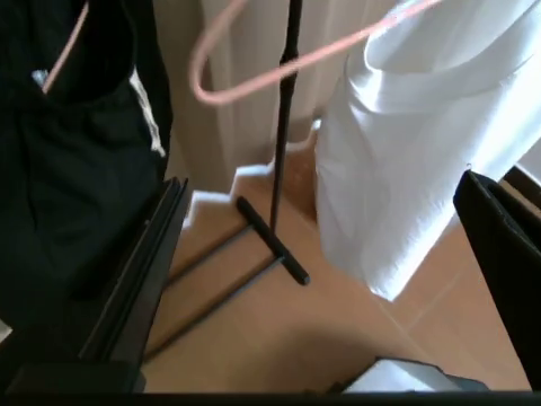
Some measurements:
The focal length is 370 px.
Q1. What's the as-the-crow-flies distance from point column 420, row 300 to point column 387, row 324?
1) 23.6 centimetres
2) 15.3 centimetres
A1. 2

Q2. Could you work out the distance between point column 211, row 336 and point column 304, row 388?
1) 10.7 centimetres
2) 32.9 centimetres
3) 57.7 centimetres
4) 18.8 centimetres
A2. 2

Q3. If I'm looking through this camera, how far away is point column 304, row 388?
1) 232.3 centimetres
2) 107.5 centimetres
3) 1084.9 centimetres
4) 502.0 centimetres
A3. 2

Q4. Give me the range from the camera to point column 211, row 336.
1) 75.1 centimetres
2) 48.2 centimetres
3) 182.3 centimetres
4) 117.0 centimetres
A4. 4

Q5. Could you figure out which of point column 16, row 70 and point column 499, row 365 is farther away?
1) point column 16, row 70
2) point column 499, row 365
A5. 2

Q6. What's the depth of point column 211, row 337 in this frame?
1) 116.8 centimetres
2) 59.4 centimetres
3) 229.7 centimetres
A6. 1

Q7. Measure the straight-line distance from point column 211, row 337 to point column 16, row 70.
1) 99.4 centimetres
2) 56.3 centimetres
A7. 1

